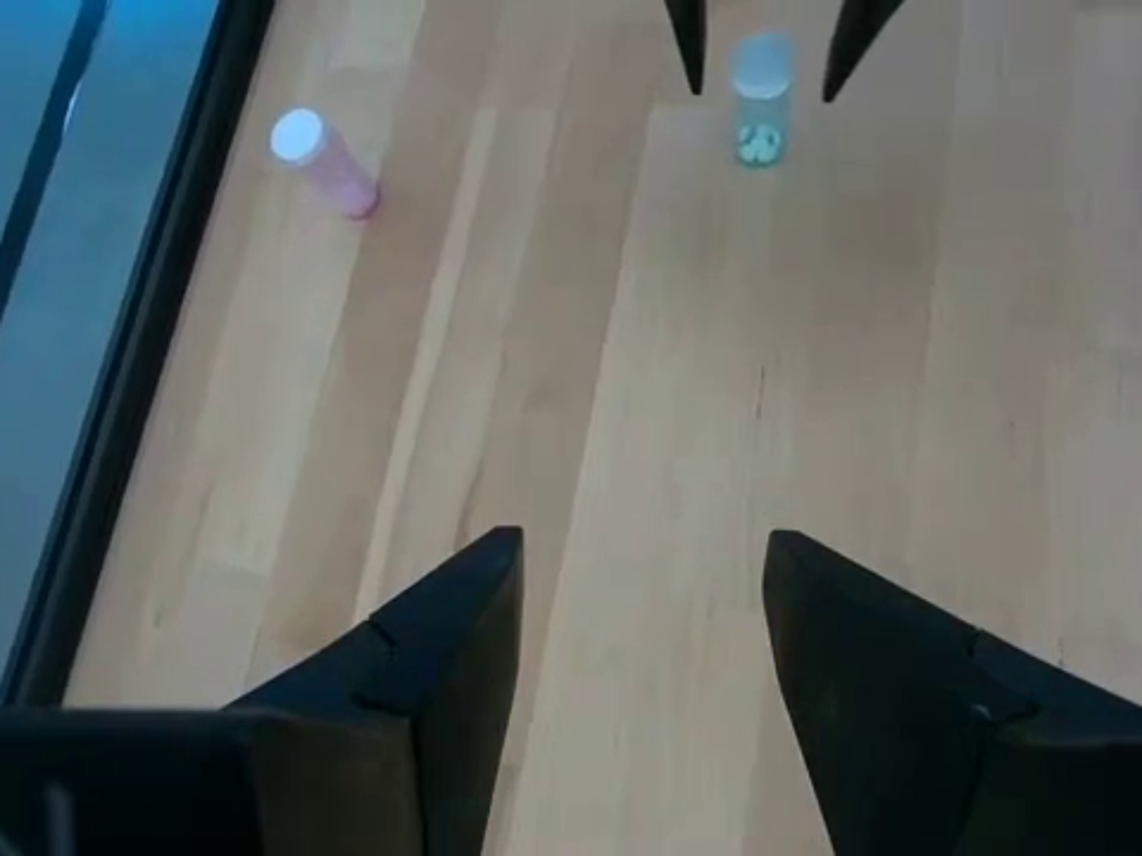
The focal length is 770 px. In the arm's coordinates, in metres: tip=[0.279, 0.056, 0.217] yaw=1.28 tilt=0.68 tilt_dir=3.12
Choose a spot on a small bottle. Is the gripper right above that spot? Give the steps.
Small bottle: pixel (764, 51)
Going straight down, the gripper lands at: (718, 637)
Gap right in the picture ≈ 0.035 m
Gap up in the picture ≈ 0.226 m
Picture right, in the arm's axes = (cos(yaw), sin(yaw)) = (cos(1.28), sin(1.28)) = (0.287, 0.958)
Picture up, in the arm's axes = (-sin(yaw), cos(yaw)) = (-0.958, 0.287)
Move = gap right · picture right + gap up · picture up = 0.035 · (0.287, 0.958) + 0.226 · (-0.958, 0.287) = (-0.206, 0.098) m
Goal = tip + move = (0.279, 0.056) + (-0.206, 0.098) = (0.073, 0.154) m
Distance to move = √((-0.206)² + 0.098²) = 0.228 m
Lined up (within 0.02 m)? 0.228 ≥ 0.02, so no
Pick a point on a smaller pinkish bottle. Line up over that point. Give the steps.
Smaller pinkish bottle: pixel (310, 146)
Going straight down, the gripper lands at: (718, 637)
Gap right in the picture ≈ -0.170 m
Gap up in the picture ≈ 0.217 m
Picture right, in the arm's axes = (cos(yaw), sin(yaw)) = (cos(1.28), sin(1.28)) = (0.287, 0.958)
Picture up, in the arm's axes = (-sin(yaw), cos(yaw)) = (-0.958, 0.287)
Move = gap right · picture right + gap up · picture up = -0.170 · (0.287, 0.958) + 0.217 · (-0.958, 0.287) = (-0.257, -0.101) m
Goal = tip + move = (0.279, 0.056) + (-0.257, -0.101) = (0.022, -0.045) m
Distance to move = √((-0.257)² + (-0.101)²) = 0.276 m
Lined up to begin with (within 0.02 m)? 0.276 ≥ 0.02, so no
